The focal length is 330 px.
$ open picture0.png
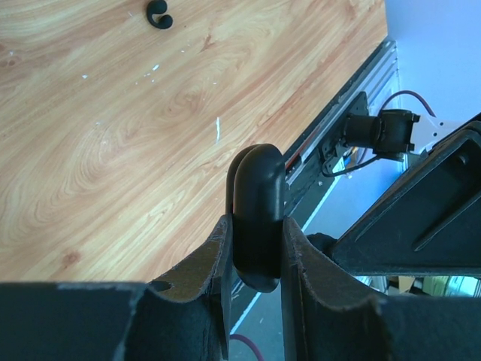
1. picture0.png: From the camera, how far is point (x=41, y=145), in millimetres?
approx. 271mm
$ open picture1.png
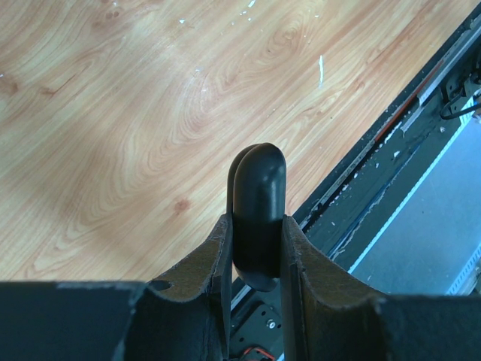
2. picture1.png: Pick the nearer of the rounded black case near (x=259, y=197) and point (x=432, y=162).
the rounded black case near (x=259, y=197)
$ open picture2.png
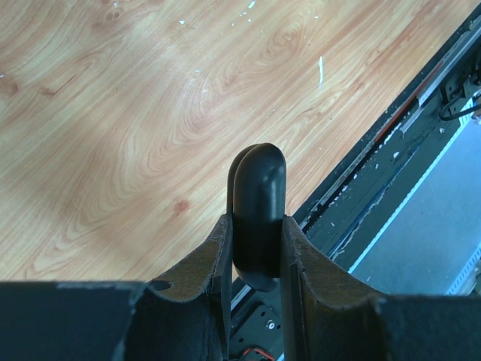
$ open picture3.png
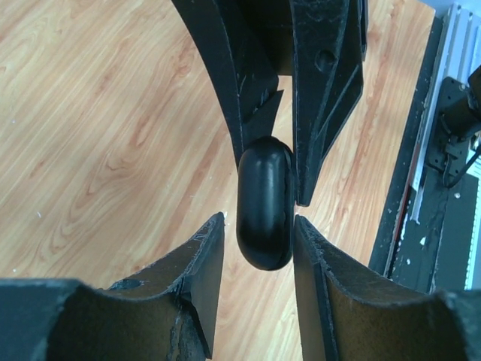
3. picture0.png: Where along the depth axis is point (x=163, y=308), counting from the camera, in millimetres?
approx. 43mm
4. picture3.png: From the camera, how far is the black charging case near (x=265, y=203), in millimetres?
approx. 150mm
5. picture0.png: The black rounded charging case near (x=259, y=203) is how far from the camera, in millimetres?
approx. 131mm
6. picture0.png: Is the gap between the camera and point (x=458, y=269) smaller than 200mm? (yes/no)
yes
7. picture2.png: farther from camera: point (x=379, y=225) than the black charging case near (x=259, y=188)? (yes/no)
yes
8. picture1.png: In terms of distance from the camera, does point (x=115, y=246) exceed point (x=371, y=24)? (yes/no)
no
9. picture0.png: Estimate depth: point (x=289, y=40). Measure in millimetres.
approx. 474mm
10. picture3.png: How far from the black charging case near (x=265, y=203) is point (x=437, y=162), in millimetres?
approx. 484mm
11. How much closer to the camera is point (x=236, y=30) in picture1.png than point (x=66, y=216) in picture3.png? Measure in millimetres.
100mm
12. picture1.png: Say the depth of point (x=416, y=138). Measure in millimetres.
approx. 477mm
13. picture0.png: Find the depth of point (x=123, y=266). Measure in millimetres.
approx. 344mm
